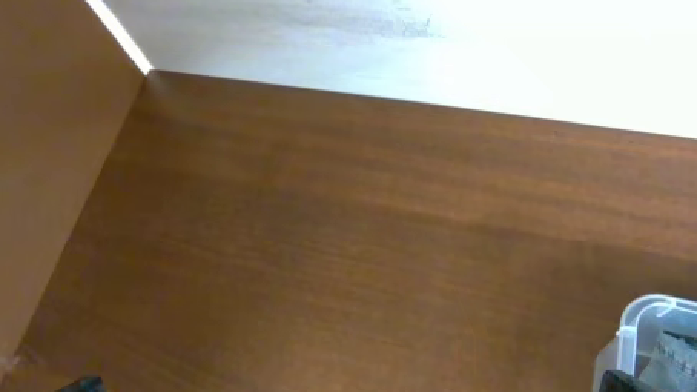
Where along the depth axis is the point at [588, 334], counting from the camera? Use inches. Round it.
19 inches

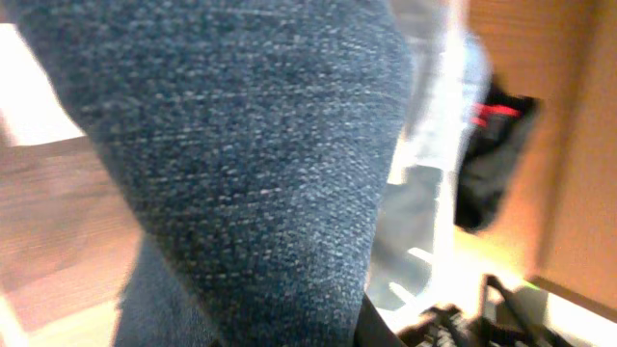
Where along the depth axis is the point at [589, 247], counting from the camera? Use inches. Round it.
27 inches

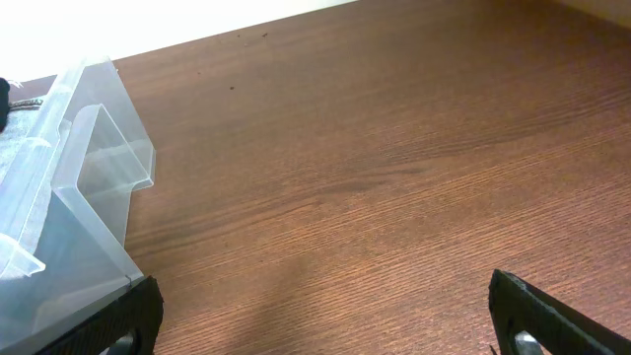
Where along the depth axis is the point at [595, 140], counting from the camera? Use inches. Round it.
12 inches

